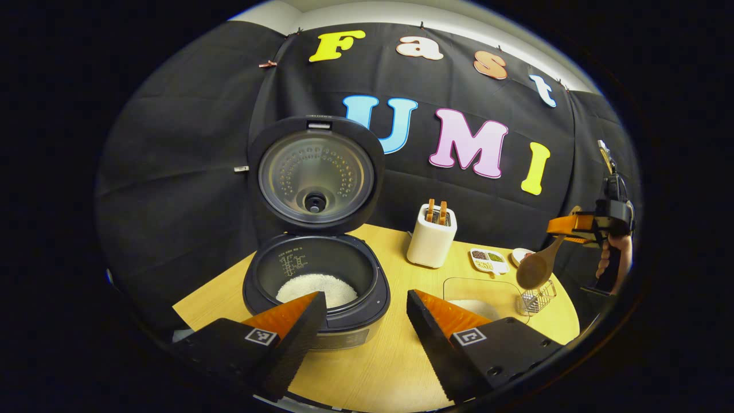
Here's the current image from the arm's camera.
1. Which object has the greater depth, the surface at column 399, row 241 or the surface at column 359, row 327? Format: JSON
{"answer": "surface at column 399, row 241"}
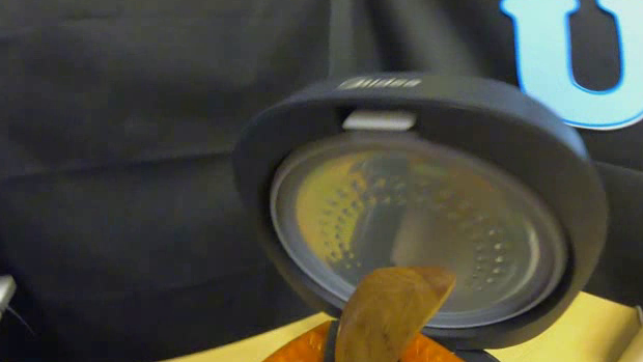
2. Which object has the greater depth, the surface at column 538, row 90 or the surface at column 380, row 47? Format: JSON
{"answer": "surface at column 380, row 47"}
